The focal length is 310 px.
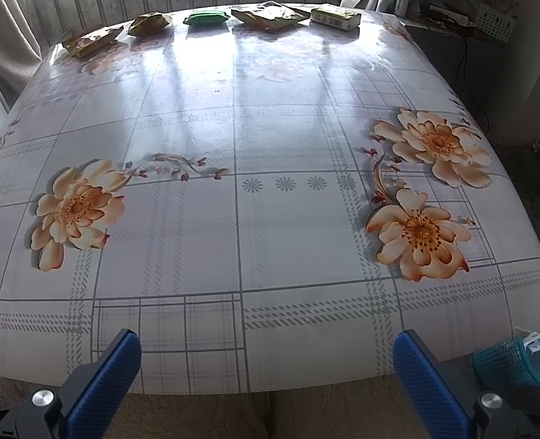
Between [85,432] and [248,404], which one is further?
[248,404]

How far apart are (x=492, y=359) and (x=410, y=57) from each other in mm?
620

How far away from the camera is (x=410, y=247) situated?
0.690 ft

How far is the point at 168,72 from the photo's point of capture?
351 mm

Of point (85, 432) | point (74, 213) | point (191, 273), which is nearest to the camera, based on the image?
point (85, 432)

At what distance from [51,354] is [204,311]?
11.3 centimetres

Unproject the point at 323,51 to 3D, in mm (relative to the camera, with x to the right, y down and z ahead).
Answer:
(75, -238, 390)

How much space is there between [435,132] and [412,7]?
0.841 meters

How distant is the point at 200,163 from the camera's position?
25.2 centimetres

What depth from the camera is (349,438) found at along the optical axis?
19.9cm

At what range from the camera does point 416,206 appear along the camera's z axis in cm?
23.3

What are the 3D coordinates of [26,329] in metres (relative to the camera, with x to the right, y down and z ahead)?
(-0.175, 0.074, 0.163)

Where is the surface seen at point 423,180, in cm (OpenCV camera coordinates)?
(13.4, -3.7, 25.0)

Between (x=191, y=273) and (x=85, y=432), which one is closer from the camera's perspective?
(x=85, y=432)

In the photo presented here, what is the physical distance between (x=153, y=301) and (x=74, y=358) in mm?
68

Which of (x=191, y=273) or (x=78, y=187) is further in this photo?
(x=78, y=187)

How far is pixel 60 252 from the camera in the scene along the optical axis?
0.200 meters

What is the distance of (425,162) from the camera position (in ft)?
0.865

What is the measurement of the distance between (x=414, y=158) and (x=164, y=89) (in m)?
0.277

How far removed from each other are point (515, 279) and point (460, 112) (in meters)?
0.226

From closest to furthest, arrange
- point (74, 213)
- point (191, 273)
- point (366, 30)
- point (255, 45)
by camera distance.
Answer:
point (191, 273), point (74, 213), point (255, 45), point (366, 30)

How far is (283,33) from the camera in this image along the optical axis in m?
0.428

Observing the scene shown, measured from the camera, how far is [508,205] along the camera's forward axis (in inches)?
9.48
